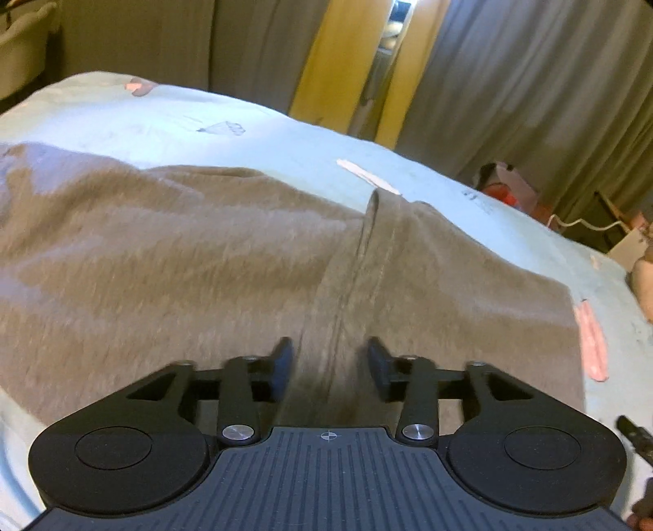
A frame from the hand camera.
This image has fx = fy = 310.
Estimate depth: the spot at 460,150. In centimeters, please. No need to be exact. 108 centimeters.
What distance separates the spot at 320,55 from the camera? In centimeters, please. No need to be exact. That's 86 centimeters.
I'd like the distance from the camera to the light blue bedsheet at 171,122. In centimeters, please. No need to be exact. Roughly 34 centimeters from the viewpoint.
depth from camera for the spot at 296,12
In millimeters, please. The depth is 729 millimeters.
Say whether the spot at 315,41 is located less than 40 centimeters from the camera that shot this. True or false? false
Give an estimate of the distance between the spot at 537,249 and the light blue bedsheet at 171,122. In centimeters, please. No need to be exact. ~57 centimeters
